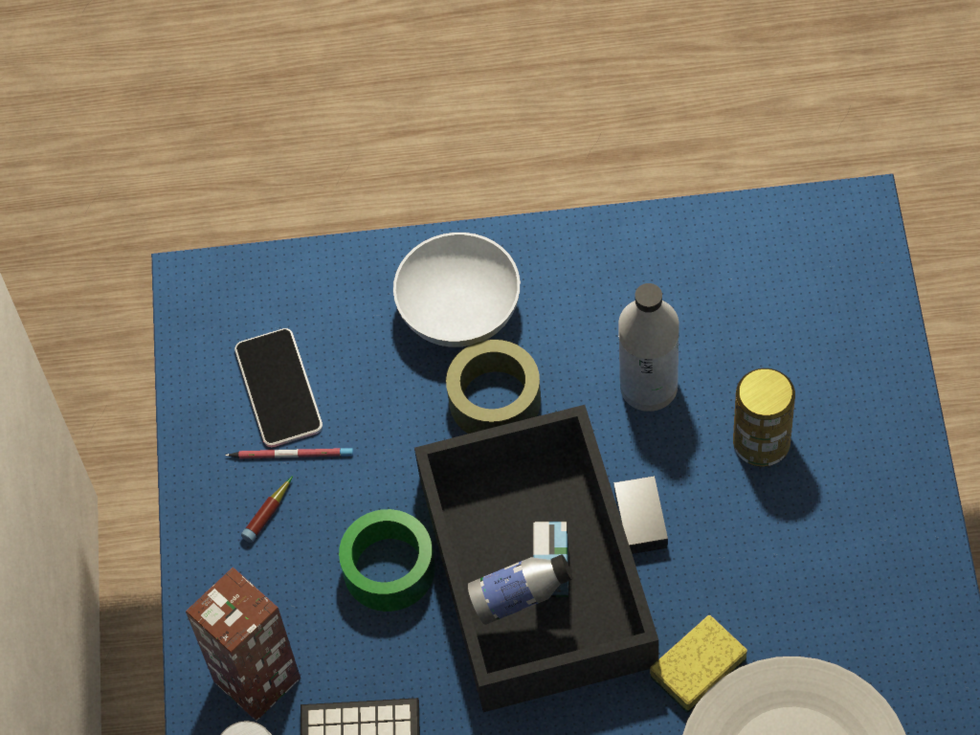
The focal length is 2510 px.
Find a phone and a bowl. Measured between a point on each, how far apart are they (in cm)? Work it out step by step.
Phone: pixel (278, 388), depth ≈ 296.0 cm
Bowl: pixel (456, 289), depth ≈ 301.7 cm
Gap across the image ≈ 24.0 cm
Depth gap = 301.7 - 296.0 = 5.7 cm
Distance = √(gap across the image² + depth gap²) = √(24.0² + 5.7²) = 24.7 cm
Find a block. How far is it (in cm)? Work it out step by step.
Pixel: (641, 514)
Opposite edges: (633, 480), (648, 551)
Size in pixels = √((648 - 633)² + (551 - 480)²) = 73 px
Actual size ≈ 8.5 cm
Distance = focal length × actual size / size in pixels = 2510 × 8.5 / 73 = 292.3 cm
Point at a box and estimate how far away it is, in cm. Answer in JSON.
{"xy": [244, 643], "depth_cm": 260.8}
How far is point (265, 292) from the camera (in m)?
3.035
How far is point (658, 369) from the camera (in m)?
2.843
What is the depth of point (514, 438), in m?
2.852
